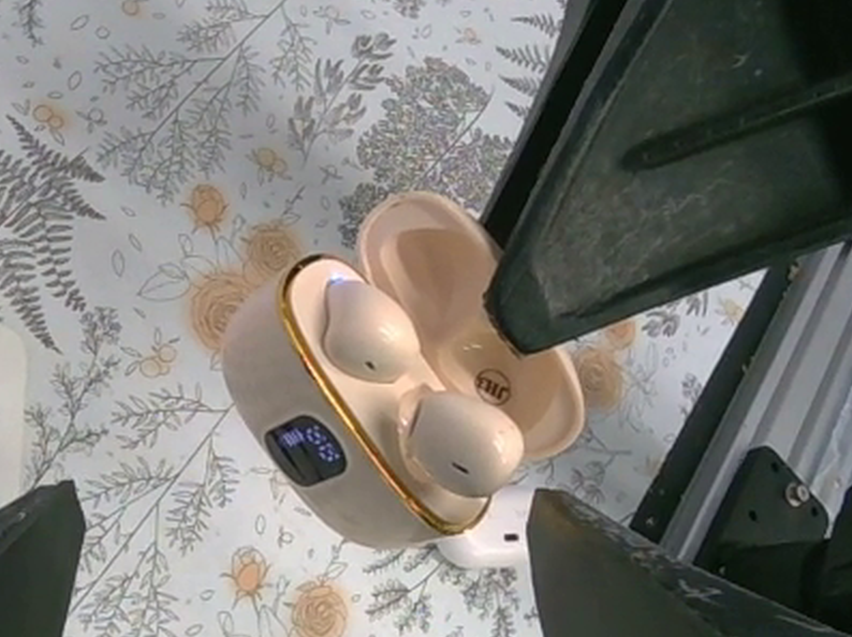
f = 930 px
[request] Tell me the width of the pale earbud at (368, 342) in the real world. (in m)
[reply] 0.014
[request] How long would a straight line from the pale earbud at (368, 342) to the charging case at (325, 417) be? (in m)
[reply] 0.015
[request] Can you tell how far the pale earbud at (368, 342) is from the camera? (in m)
[reply] 0.146
